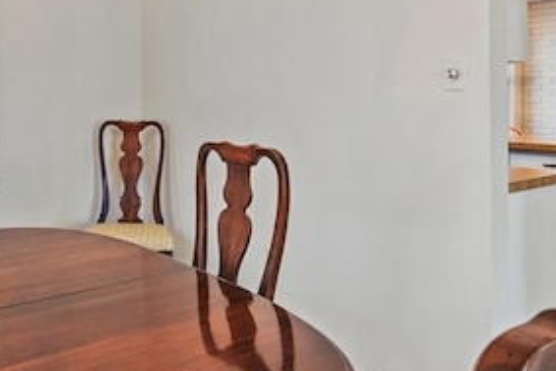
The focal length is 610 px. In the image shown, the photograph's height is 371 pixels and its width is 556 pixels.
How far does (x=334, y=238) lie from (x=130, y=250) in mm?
1158

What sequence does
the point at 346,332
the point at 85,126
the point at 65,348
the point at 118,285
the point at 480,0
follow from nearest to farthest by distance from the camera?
the point at 65,348
the point at 118,285
the point at 480,0
the point at 346,332
the point at 85,126

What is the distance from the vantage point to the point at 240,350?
4.25ft

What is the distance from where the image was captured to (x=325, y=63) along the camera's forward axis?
9.37 ft

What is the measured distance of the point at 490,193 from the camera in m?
2.39

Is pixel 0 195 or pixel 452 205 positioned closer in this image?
pixel 452 205

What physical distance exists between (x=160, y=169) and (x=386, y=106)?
148 centimetres

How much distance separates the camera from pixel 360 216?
2804 millimetres

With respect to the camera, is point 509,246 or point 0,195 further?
point 0,195

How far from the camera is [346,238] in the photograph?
286 centimetres

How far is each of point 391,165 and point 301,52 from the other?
71cm

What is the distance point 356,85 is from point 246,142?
29.6 inches

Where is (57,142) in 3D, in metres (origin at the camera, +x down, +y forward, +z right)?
(-0.25, 3.47, -1.31)

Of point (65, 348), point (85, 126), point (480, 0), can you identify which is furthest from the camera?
point (85, 126)

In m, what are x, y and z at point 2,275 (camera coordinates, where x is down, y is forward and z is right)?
(0.26, 1.67, -0.79)

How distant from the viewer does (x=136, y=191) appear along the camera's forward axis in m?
3.64

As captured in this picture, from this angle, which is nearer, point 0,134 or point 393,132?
point 393,132

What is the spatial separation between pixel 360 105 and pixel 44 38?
1879mm

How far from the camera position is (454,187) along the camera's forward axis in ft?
8.14

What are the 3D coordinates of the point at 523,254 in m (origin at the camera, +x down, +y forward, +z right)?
(0.27, 2.83, 0.97)

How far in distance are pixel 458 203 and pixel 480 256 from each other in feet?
0.66

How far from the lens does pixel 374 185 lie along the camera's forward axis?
8.99 ft

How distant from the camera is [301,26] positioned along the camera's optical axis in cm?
293
